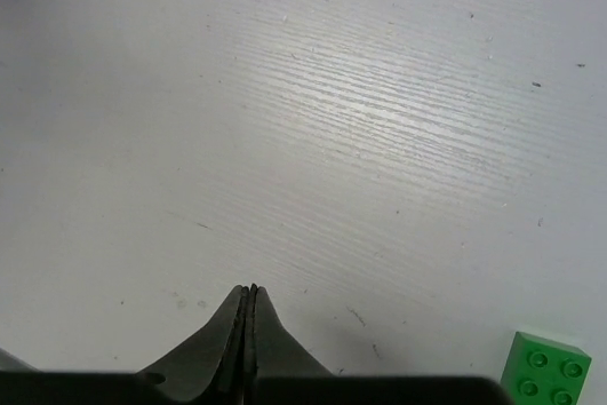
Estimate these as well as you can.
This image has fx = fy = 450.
quick check: the green lego left or right of the tool tip Right!
